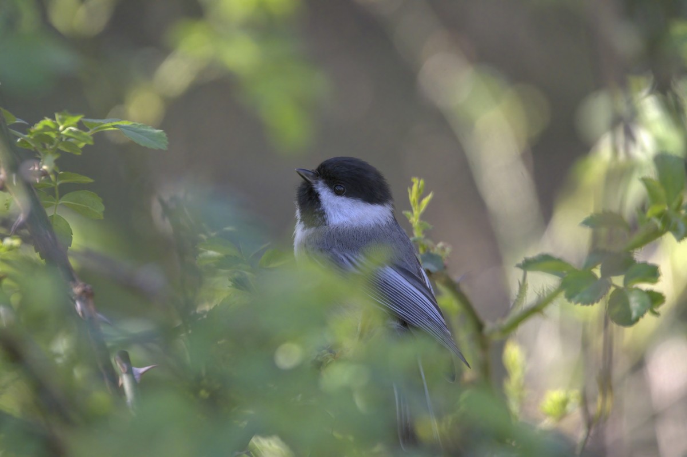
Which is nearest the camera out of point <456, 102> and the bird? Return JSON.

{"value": "bird"}

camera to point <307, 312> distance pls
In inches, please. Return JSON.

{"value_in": 6.5}

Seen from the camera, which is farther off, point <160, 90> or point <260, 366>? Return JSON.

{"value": "point <160, 90>"}

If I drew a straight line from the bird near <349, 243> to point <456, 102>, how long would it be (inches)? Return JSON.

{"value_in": 5.6}

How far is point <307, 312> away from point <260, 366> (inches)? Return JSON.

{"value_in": 0.5}

